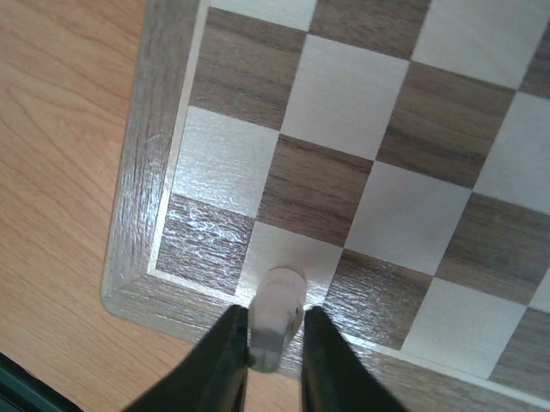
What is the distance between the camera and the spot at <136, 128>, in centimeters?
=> 11.2 centimeters or so.
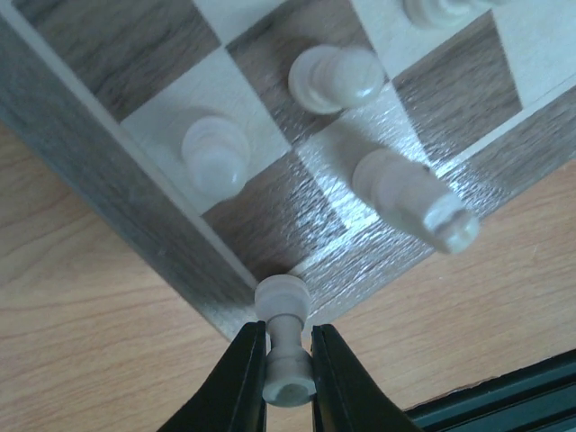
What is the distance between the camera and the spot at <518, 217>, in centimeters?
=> 14.5 centimeters or so.
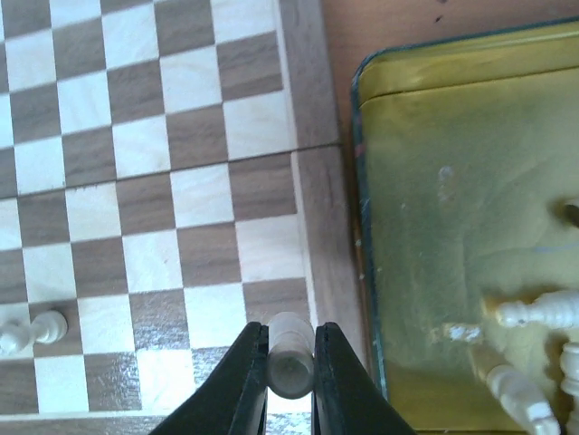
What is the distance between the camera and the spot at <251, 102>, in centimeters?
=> 16.9 centimeters or so.
